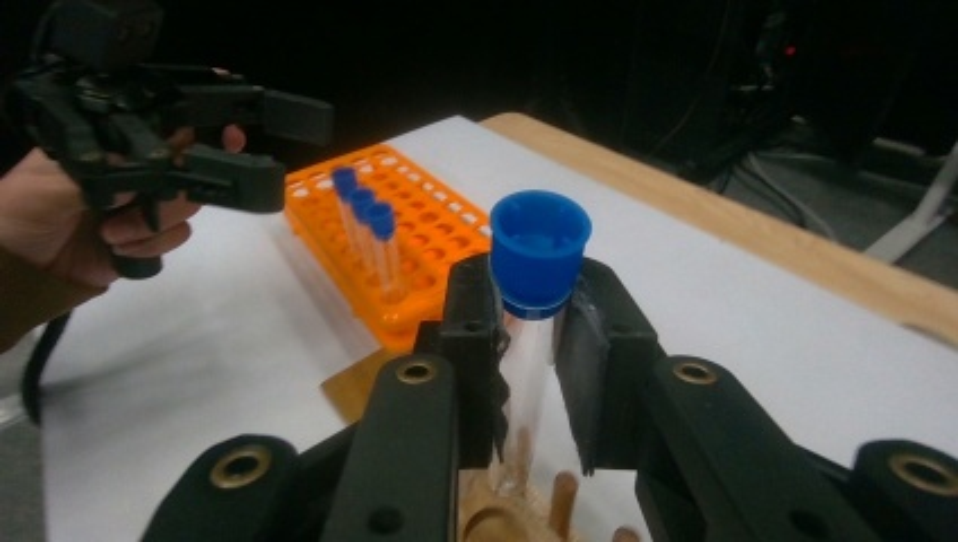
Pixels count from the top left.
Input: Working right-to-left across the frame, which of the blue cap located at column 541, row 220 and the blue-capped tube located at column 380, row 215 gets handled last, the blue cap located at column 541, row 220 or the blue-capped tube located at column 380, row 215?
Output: the blue-capped tube
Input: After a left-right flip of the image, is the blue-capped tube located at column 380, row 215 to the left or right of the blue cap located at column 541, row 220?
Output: right
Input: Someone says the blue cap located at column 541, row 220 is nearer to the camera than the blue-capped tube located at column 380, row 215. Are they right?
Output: yes
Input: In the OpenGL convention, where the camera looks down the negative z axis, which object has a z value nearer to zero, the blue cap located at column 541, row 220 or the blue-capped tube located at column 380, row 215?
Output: the blue cap
